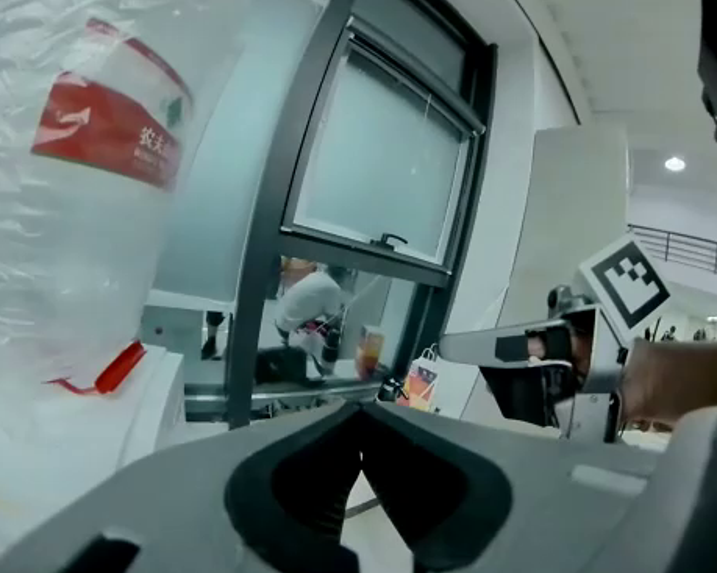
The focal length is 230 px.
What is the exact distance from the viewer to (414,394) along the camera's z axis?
1.00 m

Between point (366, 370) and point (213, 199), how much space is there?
1140 millimetres

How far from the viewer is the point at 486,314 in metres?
1.00

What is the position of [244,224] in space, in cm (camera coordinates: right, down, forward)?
(-35.0, -19.3, 67.1)

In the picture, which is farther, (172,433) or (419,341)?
(419,341)

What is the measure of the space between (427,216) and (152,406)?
1135 millimetres

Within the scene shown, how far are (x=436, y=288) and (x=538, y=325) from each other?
110.9 centimetres

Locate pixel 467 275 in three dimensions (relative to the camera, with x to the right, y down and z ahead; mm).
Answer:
(546, -56, 1114)

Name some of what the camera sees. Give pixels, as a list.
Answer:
- jug (64,158)

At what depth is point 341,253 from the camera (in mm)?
816

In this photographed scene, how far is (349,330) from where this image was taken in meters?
1.19

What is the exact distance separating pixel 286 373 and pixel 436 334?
0.78 meters

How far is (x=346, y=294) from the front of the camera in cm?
107.7

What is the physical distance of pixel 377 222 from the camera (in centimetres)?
92.9

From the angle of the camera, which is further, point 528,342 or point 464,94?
point 464,94

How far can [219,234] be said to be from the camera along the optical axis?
64.4 cm

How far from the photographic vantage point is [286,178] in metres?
0.63

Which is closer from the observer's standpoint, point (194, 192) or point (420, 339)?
point (194, 192)
